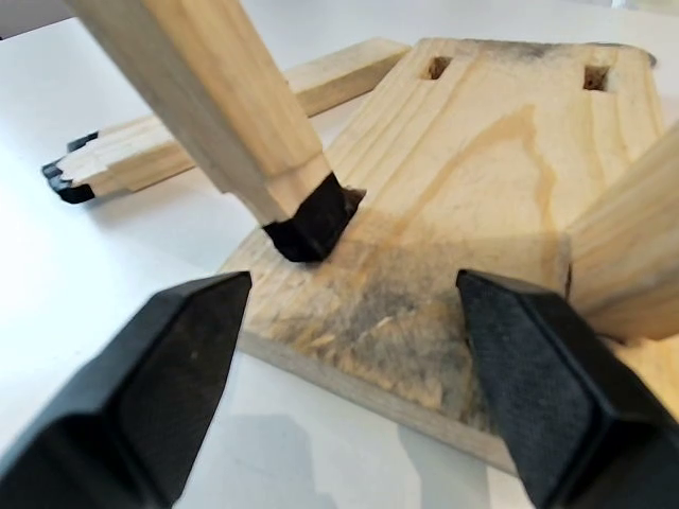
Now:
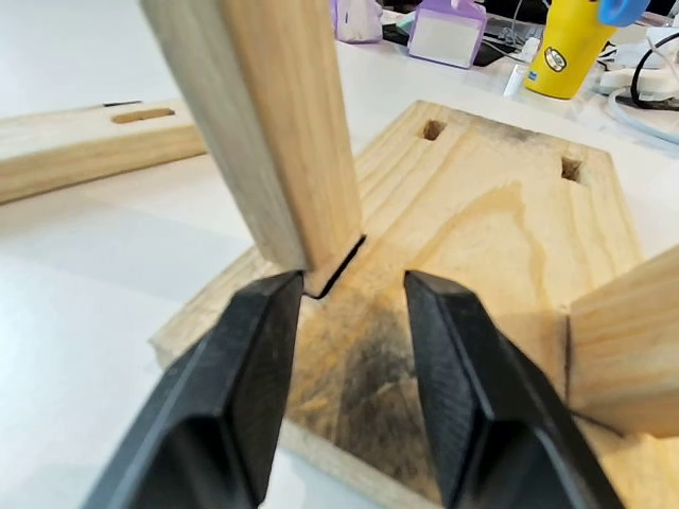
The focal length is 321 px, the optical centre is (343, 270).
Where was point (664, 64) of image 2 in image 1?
out of view
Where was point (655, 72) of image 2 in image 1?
out of view
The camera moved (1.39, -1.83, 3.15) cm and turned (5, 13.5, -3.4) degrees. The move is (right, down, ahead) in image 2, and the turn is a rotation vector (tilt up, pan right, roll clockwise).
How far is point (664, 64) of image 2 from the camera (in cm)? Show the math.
Same point in image 1: out of view, so can't triangulate
Depth ≈ 41.5 cm
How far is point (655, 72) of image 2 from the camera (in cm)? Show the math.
Same point in image 1: out of view, so can't triangulate
Depth ≈ 40.1 cm
